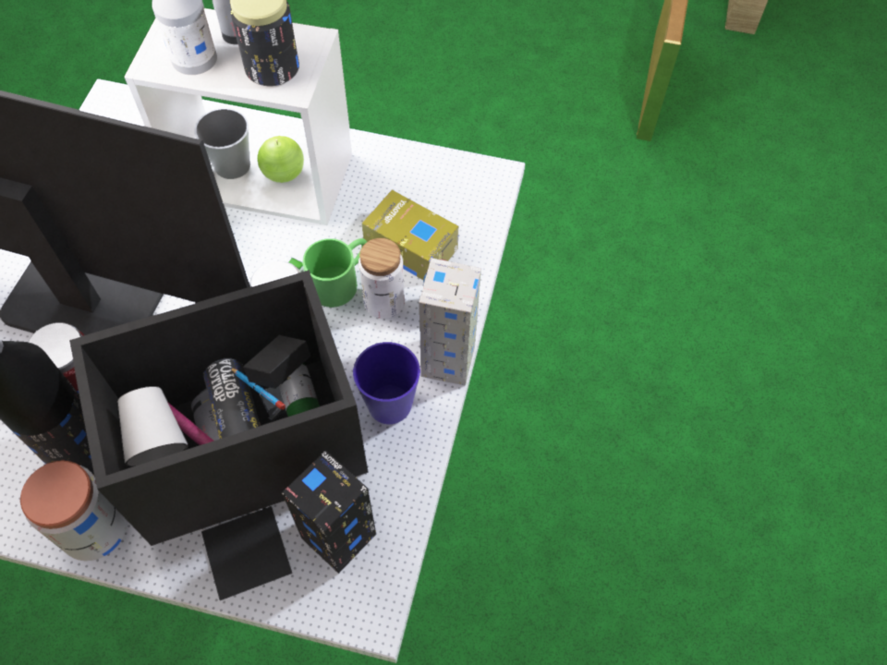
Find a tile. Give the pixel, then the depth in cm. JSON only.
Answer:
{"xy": [246, 552], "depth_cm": 118.3}

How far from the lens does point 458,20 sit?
2.924 meters

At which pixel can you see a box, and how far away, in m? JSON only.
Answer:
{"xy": [448, 320], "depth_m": 1.158}

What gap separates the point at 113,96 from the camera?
158.1 centimetres

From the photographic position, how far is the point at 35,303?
1.359 metres

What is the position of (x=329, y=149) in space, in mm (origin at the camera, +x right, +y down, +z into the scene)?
(-173, -278, 1369)

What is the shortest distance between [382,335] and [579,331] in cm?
110.3

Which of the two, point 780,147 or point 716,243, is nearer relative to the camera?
point 716,243

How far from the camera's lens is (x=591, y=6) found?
116.63 inches

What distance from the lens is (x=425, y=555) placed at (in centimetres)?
206.2

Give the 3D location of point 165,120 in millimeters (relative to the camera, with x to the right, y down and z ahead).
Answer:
(-420, -321, 1368)

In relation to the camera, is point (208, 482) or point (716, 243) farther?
point (716, 243)

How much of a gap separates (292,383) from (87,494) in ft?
0.946

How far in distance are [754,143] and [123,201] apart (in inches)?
82.38

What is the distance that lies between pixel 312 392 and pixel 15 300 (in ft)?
1.667

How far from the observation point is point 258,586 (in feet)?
3.815

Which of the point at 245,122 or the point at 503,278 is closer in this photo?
the point at 245,122

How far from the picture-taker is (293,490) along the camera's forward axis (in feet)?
3.411

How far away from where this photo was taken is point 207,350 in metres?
1.194
